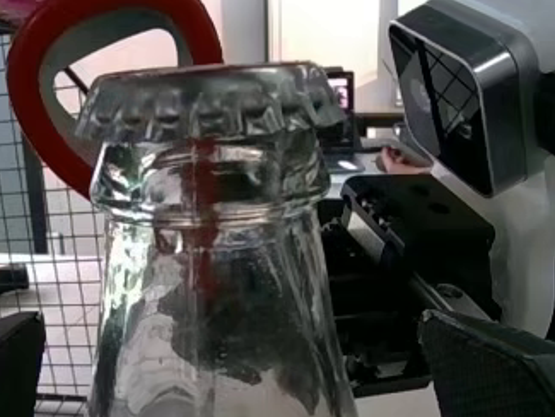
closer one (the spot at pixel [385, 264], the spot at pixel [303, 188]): the spot at pixel [303, 188]
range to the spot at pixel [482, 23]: 16.6 cm
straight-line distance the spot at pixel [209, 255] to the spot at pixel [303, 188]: 1.5 cm
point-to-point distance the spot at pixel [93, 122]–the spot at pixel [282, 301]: 3.6 cm
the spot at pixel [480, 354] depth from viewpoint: 9.0 cm
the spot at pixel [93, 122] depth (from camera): 9.2 cm
